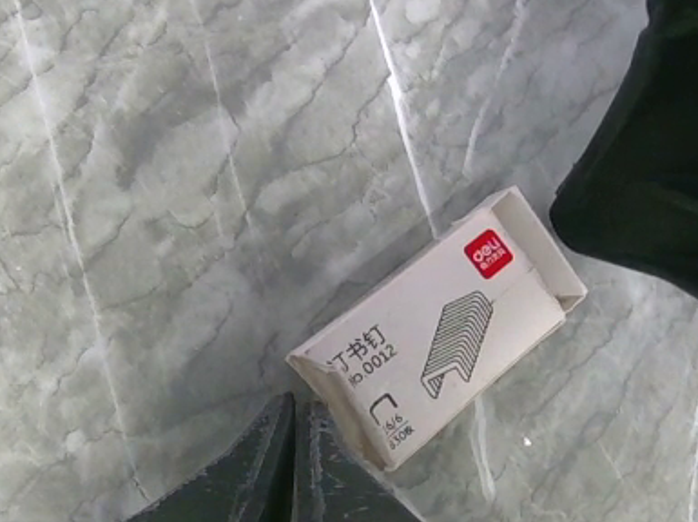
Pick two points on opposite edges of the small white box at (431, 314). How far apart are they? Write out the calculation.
True size: about 3.0 cm
Edge pixels: (399, 273), (486, 386)
Size in the image = sqrt((486 - 399)^2 + (386 - 273)^2) = 143 px
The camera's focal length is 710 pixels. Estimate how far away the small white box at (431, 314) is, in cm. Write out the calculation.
Depth = focal length * true size / size in the image = 710 * 3.0 / 143 = 14.9 cm
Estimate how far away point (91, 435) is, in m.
0.14
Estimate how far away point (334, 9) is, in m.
0.16
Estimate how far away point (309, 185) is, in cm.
15.5
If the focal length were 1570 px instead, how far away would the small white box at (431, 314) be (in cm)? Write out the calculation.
Depth = focal length * true size / size in the image = 1570 * 3.0 / 143 = 32.9 cm
